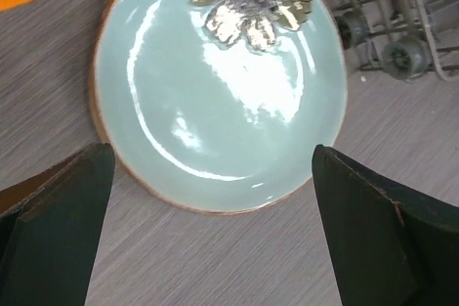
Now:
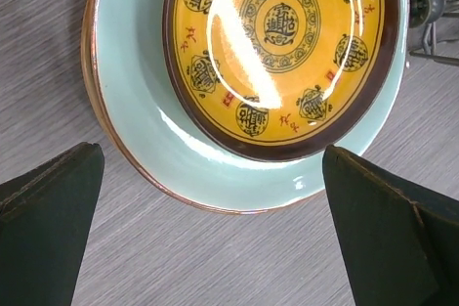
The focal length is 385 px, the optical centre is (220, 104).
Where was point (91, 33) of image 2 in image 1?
[95, 92]
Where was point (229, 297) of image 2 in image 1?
[244, 299]
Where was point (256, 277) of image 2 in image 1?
[265, 279]
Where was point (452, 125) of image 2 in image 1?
[423, 125]
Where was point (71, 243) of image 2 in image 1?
on the gripper
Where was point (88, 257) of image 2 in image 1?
[117, 268]
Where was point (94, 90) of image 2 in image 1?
[102, 131]
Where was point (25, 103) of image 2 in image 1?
[58, 150]
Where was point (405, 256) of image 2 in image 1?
on the gripper
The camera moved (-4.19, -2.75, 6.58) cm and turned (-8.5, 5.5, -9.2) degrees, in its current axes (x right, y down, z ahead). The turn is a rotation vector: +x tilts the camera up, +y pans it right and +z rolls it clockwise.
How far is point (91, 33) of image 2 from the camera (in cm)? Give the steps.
Same point in image 1: (95, 92)
Lens distortion: small
Without the rotation = (95, 92) rotated by (8.5, -5.5, 9.2) degrees = (58, 9)
Shift in x = 58 - 91 = -33 px
Pixels from centre = 58 - 220 = -162 px
Depth = (focal length · move right - pixels from centre · move ahead) / shift = (385 · (-4.19) - (-162) · 6.58) / (-33) = (-1613.15 - (-1065.96)) / (-33) = -547.19 / (-33) = 16.6 cm
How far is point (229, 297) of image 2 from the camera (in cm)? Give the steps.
Same point in image 1: (244, 299)
Lens distortion: small
Without the rotation = (244, 299) rotated by (8.5, -5.5, 9.2) degrees = (182, 231)
Shift in y = 231 - 297 = -66 px
Pixels from centre = 231 - 104 = 127 px
Depth = (focal length · move down - pixels from centre · move ahead) / shift = (385 · (-2.75) - 127 · 6.58) / (-66) = (-1058.75 - 835.66) / (-66) = -1894.41 / (-66) = 28.7 cm
